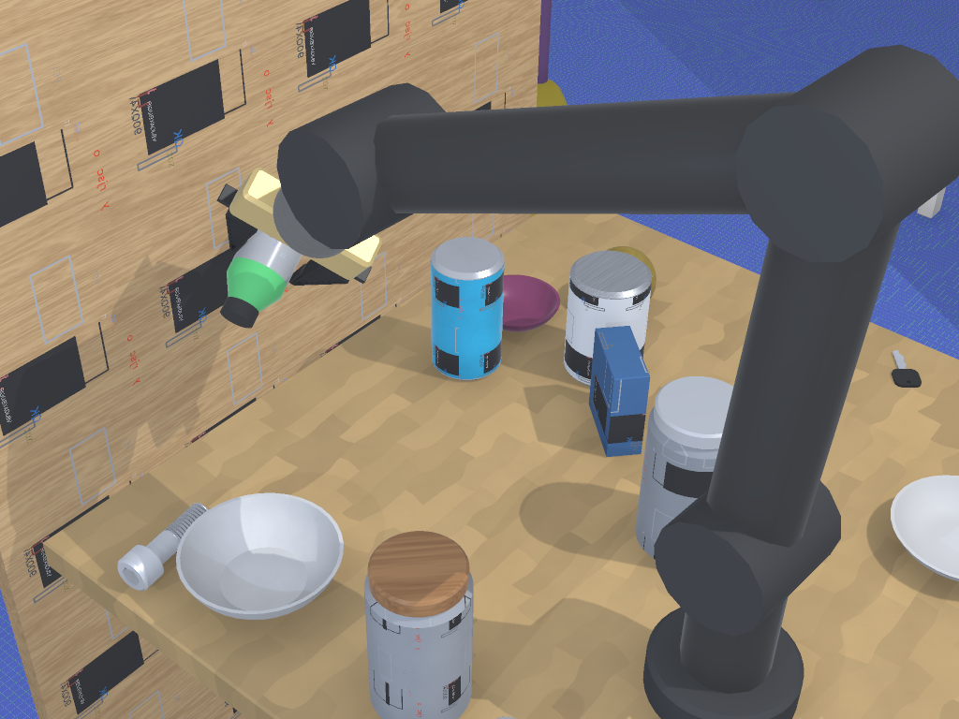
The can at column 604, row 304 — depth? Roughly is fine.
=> approximately 121 centimeters
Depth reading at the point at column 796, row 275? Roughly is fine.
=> approximately 74 centimeters
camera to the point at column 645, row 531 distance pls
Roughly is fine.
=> approximately 109 centimeters
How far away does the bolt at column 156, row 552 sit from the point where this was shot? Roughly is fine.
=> approximately 107 centimeters
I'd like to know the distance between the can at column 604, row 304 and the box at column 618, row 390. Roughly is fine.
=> approximately 9 centimeters
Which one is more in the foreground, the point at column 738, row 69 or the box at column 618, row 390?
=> the box at column 618, row 390
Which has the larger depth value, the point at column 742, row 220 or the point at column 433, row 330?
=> the point at column 742, row 220
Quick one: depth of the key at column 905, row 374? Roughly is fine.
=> approximately 130 centimeters
